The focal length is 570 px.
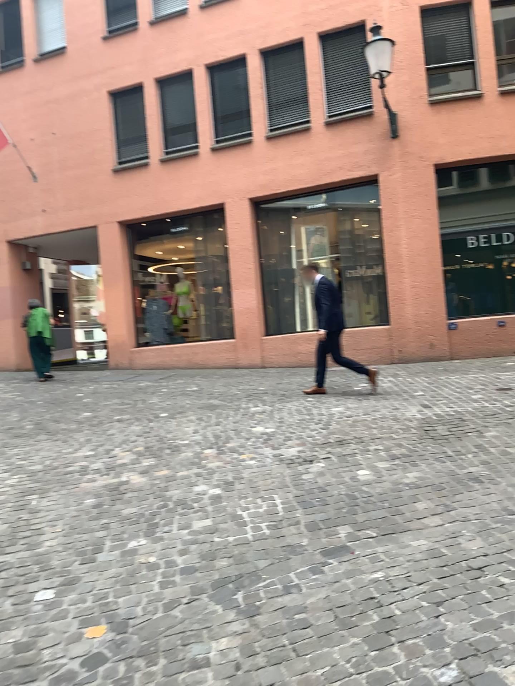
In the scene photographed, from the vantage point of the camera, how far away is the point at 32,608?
8.81ft

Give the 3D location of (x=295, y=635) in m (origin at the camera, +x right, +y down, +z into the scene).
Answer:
(0.15, 1.18, 2.25)

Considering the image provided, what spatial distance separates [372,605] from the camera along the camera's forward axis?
7.78 ft

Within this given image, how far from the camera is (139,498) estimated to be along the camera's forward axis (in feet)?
12.9

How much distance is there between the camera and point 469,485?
3.64 m

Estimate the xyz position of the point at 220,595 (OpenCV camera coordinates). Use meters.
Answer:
(-0.17, 1.21, 2.66)

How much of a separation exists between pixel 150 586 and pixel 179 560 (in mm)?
277

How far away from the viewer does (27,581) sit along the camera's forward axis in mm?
2939

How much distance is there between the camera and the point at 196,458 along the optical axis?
4.77m

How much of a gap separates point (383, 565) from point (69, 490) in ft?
8.13

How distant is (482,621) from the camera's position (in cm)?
213

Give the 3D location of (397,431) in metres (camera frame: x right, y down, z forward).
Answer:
(1.23, 0.84, 4.98)

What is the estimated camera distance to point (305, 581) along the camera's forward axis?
2.68 meters

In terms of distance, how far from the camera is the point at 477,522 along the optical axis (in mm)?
3062

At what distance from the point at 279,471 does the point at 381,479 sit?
78cm
